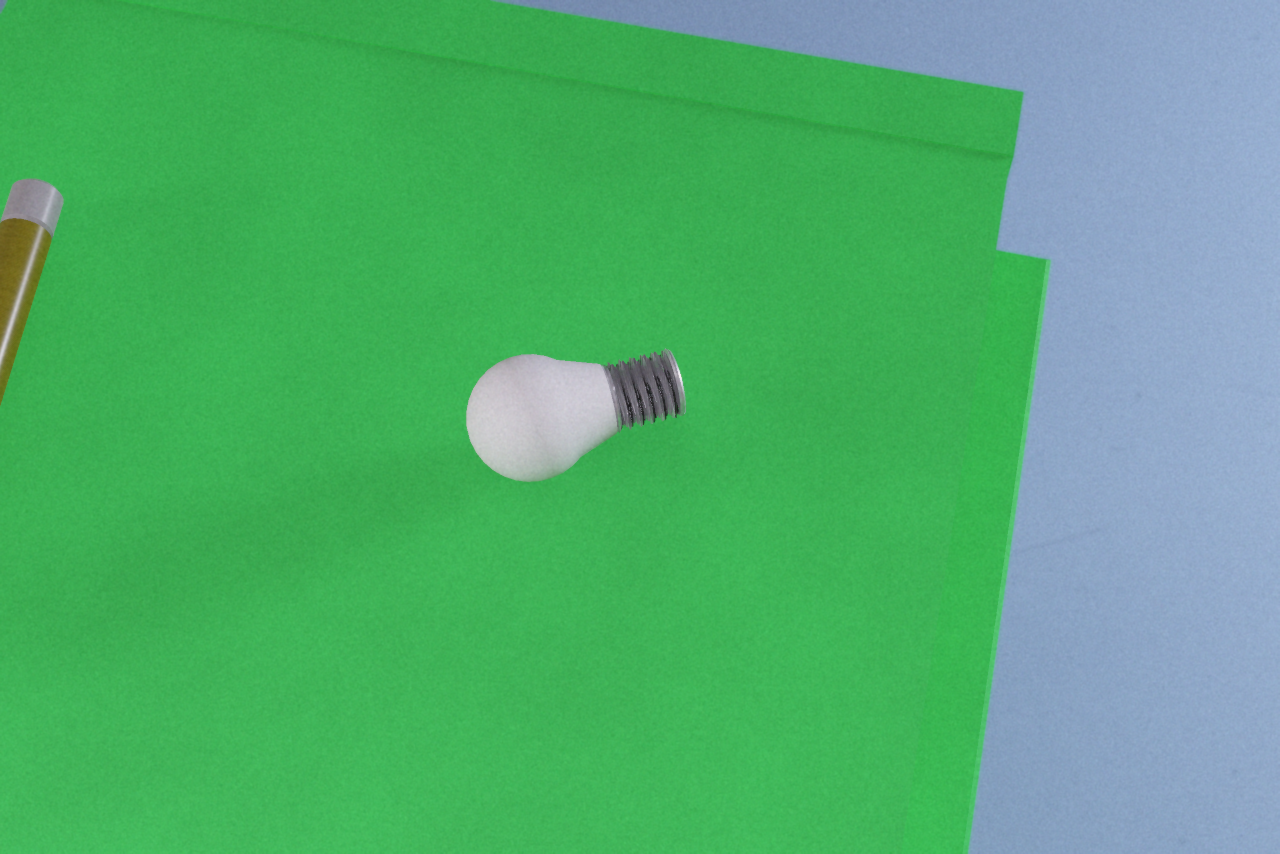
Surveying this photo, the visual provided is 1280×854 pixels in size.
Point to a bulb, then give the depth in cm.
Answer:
(565,409), 29.9 cm

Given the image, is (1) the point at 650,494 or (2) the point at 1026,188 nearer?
(1) the point at 650,494

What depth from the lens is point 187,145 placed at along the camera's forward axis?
349mm

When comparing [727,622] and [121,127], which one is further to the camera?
[121,127]

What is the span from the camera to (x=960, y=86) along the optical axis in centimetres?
35.5

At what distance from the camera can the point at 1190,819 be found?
2.341ft

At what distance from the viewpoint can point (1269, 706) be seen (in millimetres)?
736

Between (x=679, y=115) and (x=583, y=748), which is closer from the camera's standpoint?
(x=583, y=748)

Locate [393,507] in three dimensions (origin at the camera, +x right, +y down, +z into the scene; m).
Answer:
(-0.041, 0.013, 0.311)

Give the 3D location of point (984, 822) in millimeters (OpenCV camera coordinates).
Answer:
(132, 152, 713)

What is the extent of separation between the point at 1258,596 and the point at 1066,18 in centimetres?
31.4

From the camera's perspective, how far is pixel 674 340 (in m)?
0.327

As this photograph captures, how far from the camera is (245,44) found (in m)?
0.361

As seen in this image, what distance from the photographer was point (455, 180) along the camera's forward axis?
0.345m

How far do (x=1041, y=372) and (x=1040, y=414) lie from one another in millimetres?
21

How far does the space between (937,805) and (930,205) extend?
109 millimetres

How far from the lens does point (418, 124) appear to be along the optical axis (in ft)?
1.152

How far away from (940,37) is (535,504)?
25.64 inches
